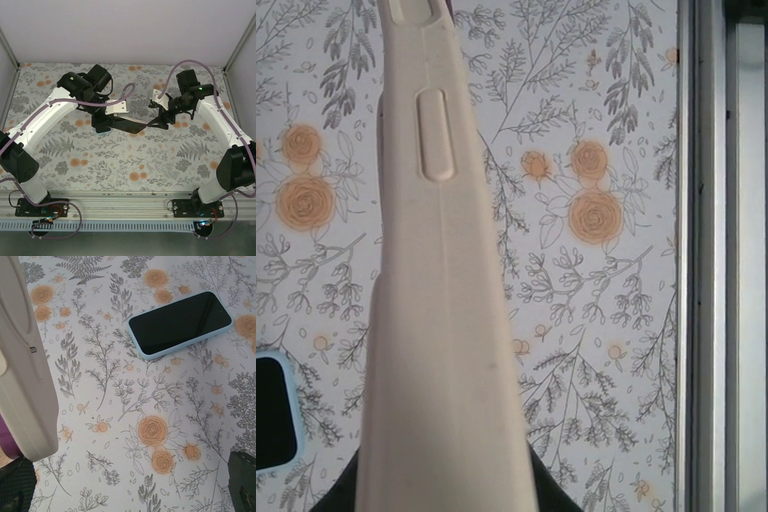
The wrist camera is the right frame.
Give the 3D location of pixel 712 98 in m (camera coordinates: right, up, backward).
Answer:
(0.144, 0.116, -0.365)

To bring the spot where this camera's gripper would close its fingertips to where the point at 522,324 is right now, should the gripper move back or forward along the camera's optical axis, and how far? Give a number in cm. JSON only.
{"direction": "forward", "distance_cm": 23.2}

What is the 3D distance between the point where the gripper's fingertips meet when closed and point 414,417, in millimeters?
56

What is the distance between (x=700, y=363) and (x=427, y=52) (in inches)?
13.29

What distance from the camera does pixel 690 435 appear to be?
1.139 ft

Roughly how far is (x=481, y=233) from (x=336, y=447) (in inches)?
11.80

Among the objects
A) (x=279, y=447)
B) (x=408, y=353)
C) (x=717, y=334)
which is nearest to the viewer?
(x=408, y=353)

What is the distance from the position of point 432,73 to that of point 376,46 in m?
0.294

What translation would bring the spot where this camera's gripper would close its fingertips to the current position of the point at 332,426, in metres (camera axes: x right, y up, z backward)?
(-0.106, -0.080, -0.199)

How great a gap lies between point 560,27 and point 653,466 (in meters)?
0.320

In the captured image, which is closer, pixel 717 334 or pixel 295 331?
pixel 295 331

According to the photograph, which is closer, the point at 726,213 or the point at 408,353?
the point at 408,353

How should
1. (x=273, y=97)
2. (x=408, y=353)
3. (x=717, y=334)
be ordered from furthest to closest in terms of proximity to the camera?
(x=717, y=334), (x=273, y=97), (x=408, y=353)

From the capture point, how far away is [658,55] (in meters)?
0.361

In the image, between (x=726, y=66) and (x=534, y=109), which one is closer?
(x=534, y=109)

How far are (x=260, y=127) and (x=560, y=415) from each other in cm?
28.7

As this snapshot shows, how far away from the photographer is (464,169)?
0.171 feet

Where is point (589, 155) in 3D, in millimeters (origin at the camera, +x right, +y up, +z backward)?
(54, 71, -344)

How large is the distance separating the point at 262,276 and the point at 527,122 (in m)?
0.214

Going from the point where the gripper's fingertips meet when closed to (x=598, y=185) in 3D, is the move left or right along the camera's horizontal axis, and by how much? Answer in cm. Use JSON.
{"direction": "right", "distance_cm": 7.4}

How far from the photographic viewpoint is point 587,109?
1.135ft

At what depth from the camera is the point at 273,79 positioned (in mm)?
297

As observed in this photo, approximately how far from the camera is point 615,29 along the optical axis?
1.163 feet

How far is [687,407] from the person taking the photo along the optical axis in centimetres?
34.8

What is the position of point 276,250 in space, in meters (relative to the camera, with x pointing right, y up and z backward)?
(-0.159, 0.003, -0.291)

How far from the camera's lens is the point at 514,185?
13.01 inches

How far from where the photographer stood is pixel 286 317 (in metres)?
0.290
